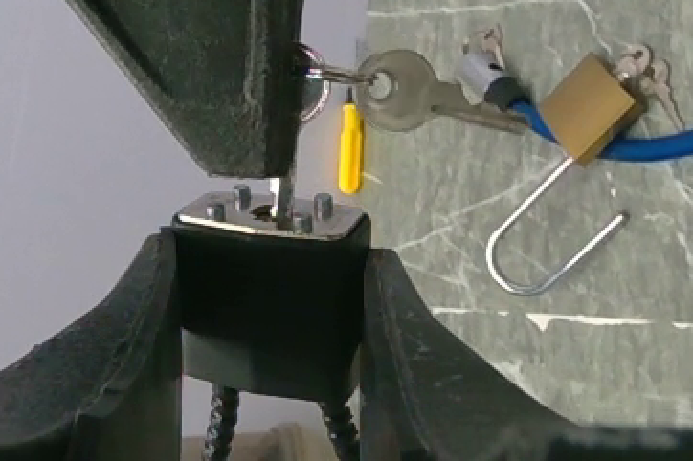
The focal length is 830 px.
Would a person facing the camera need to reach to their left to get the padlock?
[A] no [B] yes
[B]
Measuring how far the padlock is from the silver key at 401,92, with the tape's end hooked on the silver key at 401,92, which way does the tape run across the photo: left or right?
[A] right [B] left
[A]
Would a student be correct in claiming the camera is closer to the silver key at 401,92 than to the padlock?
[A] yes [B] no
[A]
